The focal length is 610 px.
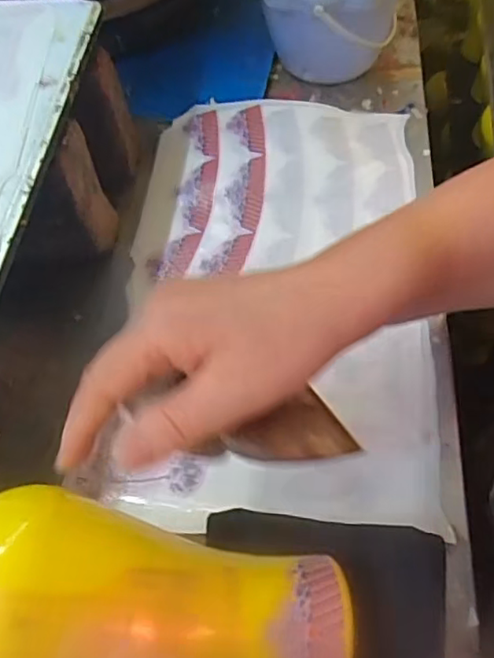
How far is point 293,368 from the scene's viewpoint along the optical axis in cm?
25.8

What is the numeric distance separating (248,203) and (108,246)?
12.6cm

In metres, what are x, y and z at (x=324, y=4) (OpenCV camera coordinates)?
(0.067, -0.281, 0.507)

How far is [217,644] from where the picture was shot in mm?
250

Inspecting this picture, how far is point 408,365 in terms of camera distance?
43.8 cm

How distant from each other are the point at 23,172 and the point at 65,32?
0.143 meters

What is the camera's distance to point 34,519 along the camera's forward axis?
0.860ft

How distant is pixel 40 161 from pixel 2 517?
0.760ft

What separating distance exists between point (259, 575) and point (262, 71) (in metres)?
0.591

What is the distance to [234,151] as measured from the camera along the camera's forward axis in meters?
0.561

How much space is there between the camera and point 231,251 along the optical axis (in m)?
0.514

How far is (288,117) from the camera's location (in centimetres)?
57.9

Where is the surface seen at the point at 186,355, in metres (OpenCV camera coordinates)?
(-0.025, 0.011, 0.256)

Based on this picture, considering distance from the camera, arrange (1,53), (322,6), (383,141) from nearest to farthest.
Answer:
1. (1,53)
2. (322,6)
3. (383,141)

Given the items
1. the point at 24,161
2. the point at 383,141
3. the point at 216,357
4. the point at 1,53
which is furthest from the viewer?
the point at 383,141

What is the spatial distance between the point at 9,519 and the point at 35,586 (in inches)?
1.21

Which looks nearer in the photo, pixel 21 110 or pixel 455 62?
pixel 21 110

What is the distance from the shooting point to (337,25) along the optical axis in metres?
0.522

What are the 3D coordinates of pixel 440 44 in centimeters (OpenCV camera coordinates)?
(36.3, -53.4, 108.4)

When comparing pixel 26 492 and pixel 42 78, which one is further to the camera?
pixel 42 78

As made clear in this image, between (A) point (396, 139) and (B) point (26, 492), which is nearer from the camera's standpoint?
(B) point (26, 492)

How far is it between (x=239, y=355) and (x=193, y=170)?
35.1 cm

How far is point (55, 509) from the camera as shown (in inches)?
10.48
